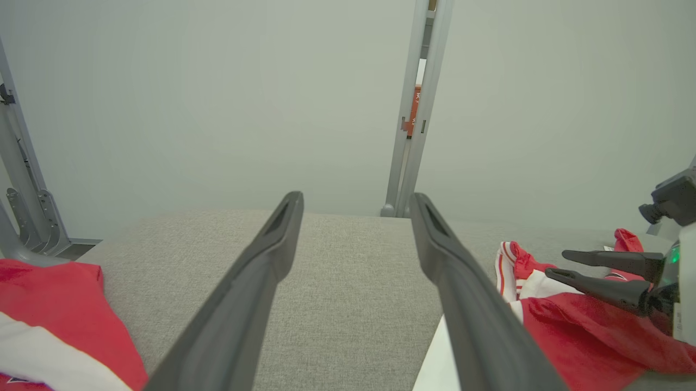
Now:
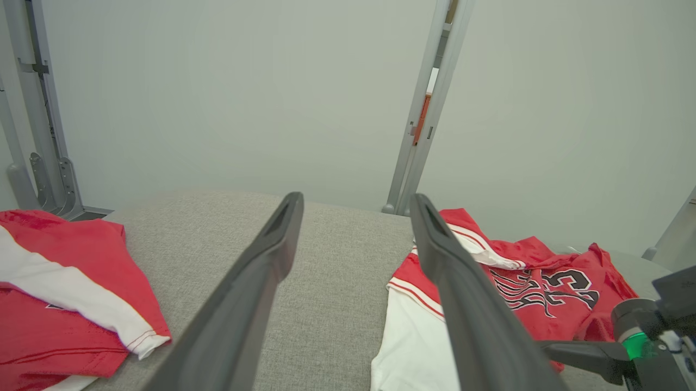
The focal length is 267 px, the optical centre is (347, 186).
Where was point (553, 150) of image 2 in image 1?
[551, 133]
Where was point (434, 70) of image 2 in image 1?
[421, 62]
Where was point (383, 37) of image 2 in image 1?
[364, 32]
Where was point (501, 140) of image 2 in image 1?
[497, 128]
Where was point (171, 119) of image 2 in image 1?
[150, 139]
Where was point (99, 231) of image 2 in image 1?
[71, 276]
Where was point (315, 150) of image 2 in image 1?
[305, 156]
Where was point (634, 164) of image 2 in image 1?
[633, 139]
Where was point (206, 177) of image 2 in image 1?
[195, 196]
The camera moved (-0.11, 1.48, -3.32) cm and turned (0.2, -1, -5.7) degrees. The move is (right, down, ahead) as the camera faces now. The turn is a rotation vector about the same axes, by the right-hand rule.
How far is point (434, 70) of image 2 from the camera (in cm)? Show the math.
In image 1: (421, 62)
Lens distortion: small
With the camera's turn undone = (421, 62) rotated by (-0.2, 1, 5.7) degrees = (438, 71)
Disparity in x = 438 − 434 = 4 px, too small to triangulate
Estimated depth ≈ 69.1 cm
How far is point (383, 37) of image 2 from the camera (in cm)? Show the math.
In image 1: (364, 32)
Lens distortion: small
With the camera's turn undone = (364, 32) rotated by (-0.2, 1, 5.7) degrees = (384, 36)
Disparity in x = 384 − 383 = 1 px, too small to triangulate
Estimated depth ≈ 66.2 cm
